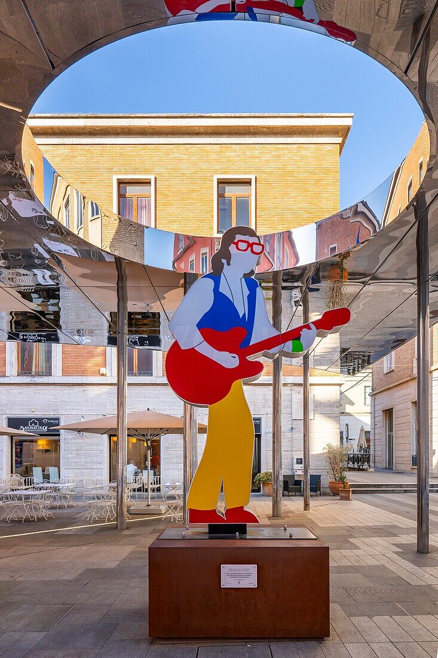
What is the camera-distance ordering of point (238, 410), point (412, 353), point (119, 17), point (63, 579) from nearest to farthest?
point (119, 17) < point (238, 410) < point (63, 579) < point (412, 353)

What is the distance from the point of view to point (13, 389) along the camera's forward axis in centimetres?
2386

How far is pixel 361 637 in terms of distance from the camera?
5.94 metres

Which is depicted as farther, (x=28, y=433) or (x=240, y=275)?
(x=28, y=433)

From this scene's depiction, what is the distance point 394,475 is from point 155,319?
60.2 feet

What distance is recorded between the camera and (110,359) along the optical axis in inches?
947

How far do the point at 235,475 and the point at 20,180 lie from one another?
4826 mm

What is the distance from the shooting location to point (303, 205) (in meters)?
22.3

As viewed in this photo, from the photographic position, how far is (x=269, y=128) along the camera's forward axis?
22.1 metres

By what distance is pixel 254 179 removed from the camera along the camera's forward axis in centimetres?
2220

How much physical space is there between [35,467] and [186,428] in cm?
1352

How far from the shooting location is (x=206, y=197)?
22156 millimetres

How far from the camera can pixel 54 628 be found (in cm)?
634

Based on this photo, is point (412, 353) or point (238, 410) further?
point (412, 353)

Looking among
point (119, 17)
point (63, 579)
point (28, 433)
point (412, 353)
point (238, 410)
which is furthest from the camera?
point (412, 353)

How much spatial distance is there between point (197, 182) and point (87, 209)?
12394mm

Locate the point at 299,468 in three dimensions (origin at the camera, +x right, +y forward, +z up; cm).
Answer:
(315, 2306, -545)

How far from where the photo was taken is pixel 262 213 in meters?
22.1

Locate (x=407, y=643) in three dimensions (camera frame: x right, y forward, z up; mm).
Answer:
(1840, 5773, -3076)

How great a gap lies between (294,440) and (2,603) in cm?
1726

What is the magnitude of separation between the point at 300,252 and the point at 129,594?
6813mm

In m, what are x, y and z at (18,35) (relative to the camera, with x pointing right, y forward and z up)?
(-1.94, 5.69, 2.82)

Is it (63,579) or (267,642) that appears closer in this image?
(267,642)
